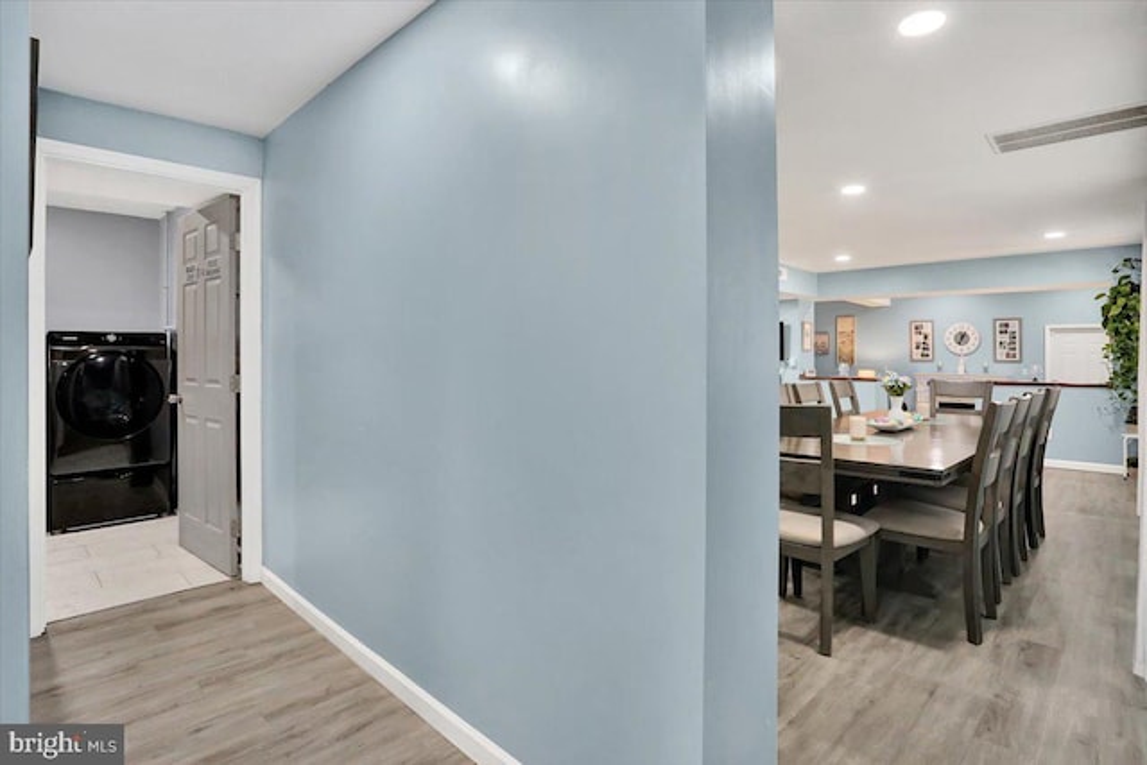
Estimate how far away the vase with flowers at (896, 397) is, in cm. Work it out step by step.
Endpoints: (894, 371), (894, 422)
True size ≈ 34.3 cm
Apparent size = 422 − 371 = 51 px
Focal length ≈ 610 px
Depth = focal length × true size ÷ apparent size = 610 × 34.3 ÷ 51 = 410.3 cm
